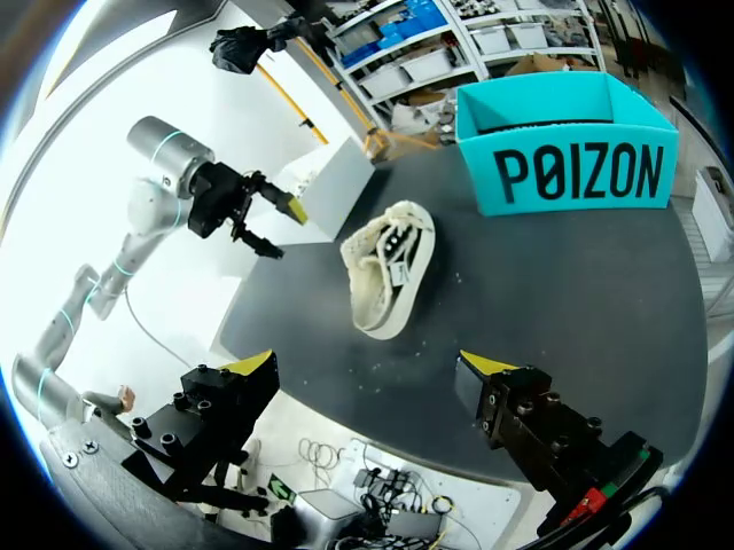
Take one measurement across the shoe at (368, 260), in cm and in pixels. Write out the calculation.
True size ≈ 13.7 cm
Edge pixels: (340, 250), (421, 280)
Size in pixels = √((421 − 340)² + (280 − 250)²) = 86 px
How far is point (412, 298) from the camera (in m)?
0.372
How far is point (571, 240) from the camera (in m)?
0.265
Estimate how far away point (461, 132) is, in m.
0.318
